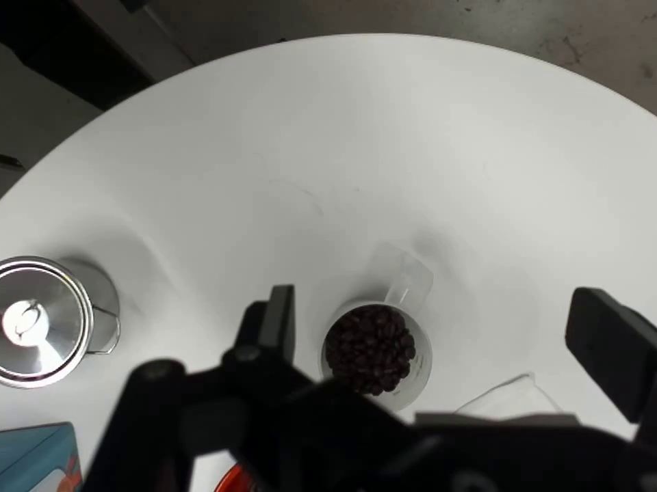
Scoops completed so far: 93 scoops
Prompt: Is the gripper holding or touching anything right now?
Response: The gripper doesn't appear to be holding anything; its dark fingers are open above the table.

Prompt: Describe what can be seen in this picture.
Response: A dark gripper is over a white table with a curved edge, on which there are a white cup of dark beans, a lidded metal container, part of a blue box, something red and a clear item.

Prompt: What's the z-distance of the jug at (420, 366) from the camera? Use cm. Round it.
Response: Roughly 42 cm.

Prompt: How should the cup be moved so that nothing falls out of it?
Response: Keep it upright and move slowly.

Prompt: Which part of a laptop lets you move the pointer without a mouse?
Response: The touchpad

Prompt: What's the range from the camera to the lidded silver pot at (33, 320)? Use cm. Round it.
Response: Roughly 39 cm.

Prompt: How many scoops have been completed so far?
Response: 93 scoops have been completed so far.

